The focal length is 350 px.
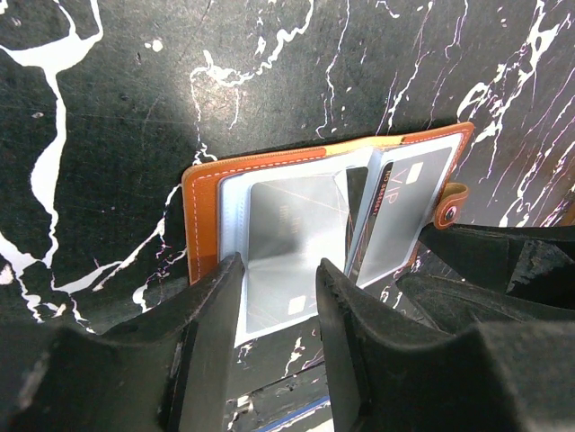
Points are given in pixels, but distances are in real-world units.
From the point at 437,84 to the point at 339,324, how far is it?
0.130 metres

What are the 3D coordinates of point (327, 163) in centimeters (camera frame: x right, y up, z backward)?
(1.9, 2.2, -14.4)

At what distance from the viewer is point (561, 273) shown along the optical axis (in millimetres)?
191

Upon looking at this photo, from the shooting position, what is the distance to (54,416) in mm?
36

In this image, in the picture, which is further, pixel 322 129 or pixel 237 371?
pixel 237 371

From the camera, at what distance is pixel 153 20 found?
0.296ft

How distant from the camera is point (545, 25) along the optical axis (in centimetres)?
18.2

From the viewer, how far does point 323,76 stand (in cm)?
12.7

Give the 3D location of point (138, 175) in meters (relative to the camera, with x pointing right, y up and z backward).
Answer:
(-0.045, 0.014, -0.112)

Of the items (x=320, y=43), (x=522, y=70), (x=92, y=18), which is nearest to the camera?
(x=92, y=18)

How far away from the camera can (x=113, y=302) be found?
13.5cm

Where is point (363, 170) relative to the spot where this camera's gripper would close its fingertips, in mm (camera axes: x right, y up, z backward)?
(39, 40, -8)

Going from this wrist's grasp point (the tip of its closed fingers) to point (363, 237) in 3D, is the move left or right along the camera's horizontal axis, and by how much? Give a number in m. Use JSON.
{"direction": "right", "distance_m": 0.045}

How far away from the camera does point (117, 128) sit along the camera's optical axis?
0.100 metres

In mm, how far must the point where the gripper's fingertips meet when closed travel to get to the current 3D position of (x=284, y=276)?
20

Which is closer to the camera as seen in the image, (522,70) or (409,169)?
(409,169)

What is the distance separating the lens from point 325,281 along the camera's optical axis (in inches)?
4.59

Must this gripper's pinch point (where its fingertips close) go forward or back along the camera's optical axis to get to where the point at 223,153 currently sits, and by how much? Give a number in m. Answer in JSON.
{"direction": "back", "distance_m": 0.026}

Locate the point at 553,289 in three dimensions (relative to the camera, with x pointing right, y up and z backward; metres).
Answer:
(0.156, -0.041, -0.199)

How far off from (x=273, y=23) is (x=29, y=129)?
0.074 m

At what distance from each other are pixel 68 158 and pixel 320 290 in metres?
0.091

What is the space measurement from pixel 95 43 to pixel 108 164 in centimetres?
3.3

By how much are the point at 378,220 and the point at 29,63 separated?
0.504 ft

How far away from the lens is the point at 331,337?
0.101 m

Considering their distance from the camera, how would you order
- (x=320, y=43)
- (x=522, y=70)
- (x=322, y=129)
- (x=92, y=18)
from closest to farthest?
(x=92, y=18) → (x=320, y=43) → (x=322, y=129) → (x=522, y=70)

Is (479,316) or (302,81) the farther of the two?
(479,316)

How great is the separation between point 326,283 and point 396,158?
78 mm
